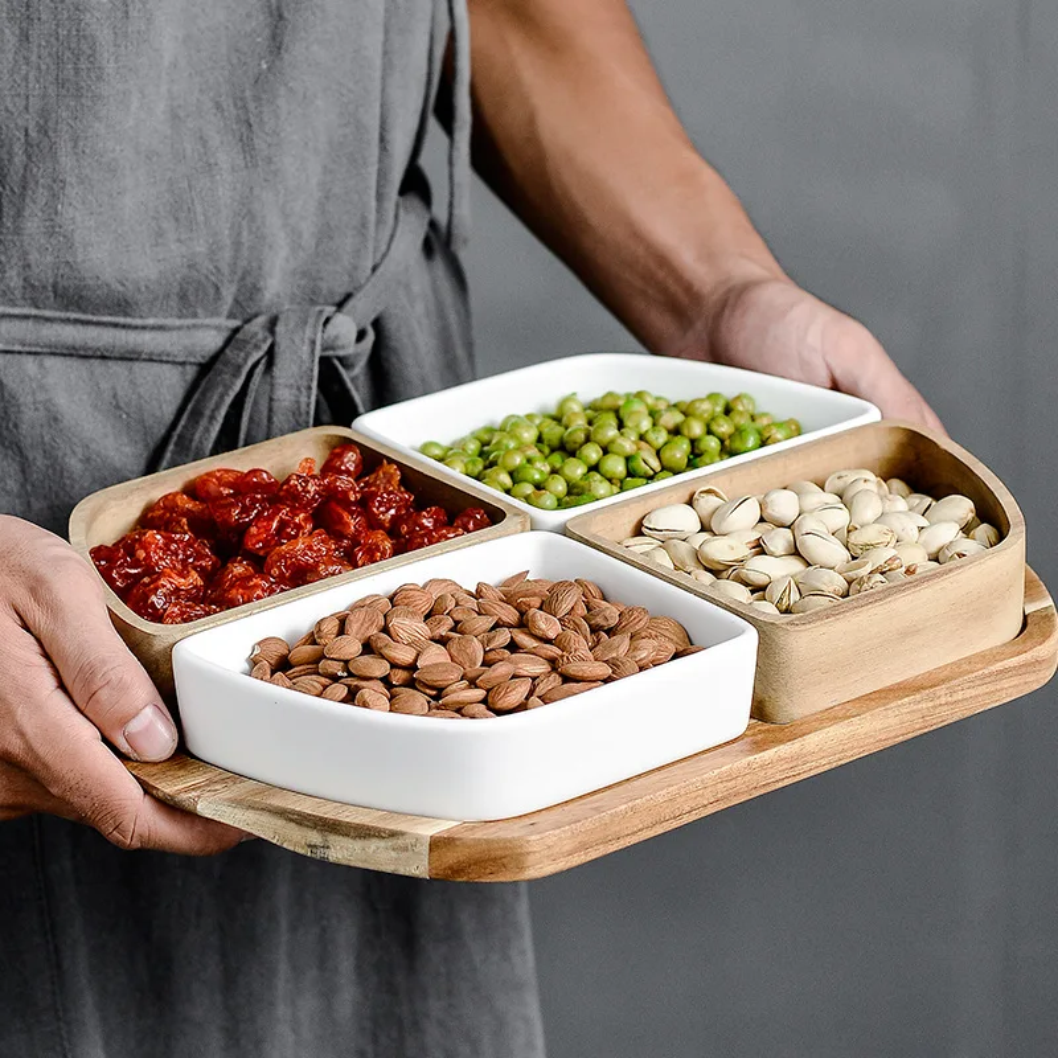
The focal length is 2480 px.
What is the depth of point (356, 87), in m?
1.067
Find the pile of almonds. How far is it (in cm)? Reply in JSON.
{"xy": [472, 647], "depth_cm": 86.9}
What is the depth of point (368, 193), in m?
1.085
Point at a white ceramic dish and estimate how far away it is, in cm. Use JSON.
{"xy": [467, 747], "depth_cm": 81.6}
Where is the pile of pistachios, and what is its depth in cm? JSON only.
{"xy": [812, 538], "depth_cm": 96.1}
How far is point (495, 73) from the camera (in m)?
1.216
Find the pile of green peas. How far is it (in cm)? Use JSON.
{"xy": [607, 446], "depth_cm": 106.4}
